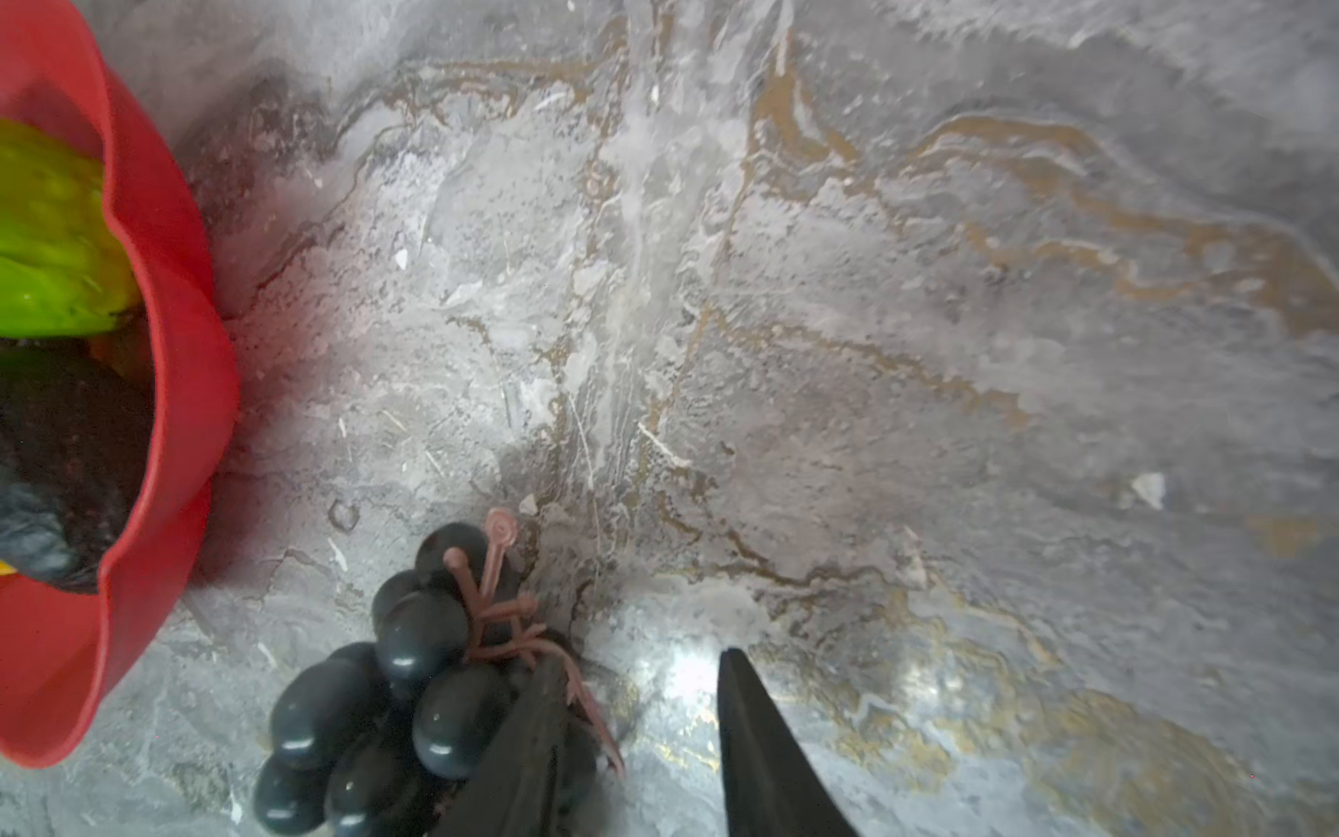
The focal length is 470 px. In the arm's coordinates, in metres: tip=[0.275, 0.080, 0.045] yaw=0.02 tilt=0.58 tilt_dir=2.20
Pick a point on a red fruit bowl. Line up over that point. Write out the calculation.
Red fruit bowl: pixel (155, 228)
Going straight down, the gripper lands at: (675, 611)
Error right in the picture ≈ -0.143 m
Error up in the picture ≈ 0.101 m
Picture right, in the arm's axes = (cos(yaw), sin(yaw)) = (cos(0.02), sin(0.02)) = (1.000, 0.020)
Picture up, in the arm's axes = (-sin(yaw), cos(yaw)) = (-0.020, 1.000)
Move = error right × picture right + error up × picture up = -0.143 × (1.000, 0.020) + 0.101 × (-0.020, 1.000) = (-0.145, 0.098) m
Goal = tip + move = (0.275, 0.080) + (-0.145, 0.098) = (0.130, 0.178) m
Length of the move = √((-0.145)² + 0.098²) = 0.175 m
Lined up already (within 0.02 m)? 0.175 ≥ 0.02, so no
